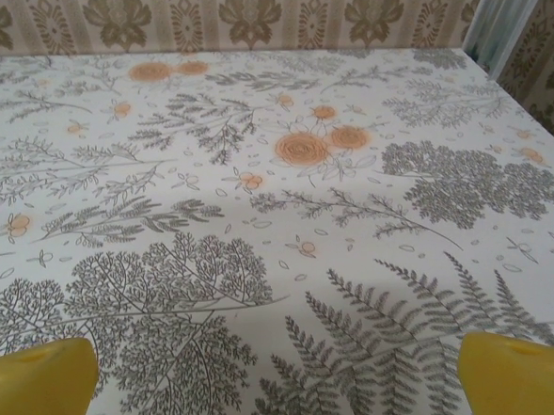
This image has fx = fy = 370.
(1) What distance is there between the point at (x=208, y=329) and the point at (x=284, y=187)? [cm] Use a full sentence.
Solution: The estimated distance from the point at (x=284, y=187) to the point at (x=208, y=329) is 11.1 centimetres.
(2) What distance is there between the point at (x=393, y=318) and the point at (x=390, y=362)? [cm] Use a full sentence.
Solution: The estimated distance from the point at (x=390, y=362) to the point at (x=393, y=318) is 2.4 centimetres.
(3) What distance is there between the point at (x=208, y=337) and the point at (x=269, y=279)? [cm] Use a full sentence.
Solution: The estimated distance from the point at (x=269, y=279) to the point at (x=208, y=337) is 4.5 centimetres.
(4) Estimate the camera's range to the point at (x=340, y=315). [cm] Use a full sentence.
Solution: The point at (x=340, y=315) appears at a camera distance of 18.8 centimetres.
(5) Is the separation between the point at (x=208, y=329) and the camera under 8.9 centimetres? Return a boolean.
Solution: False
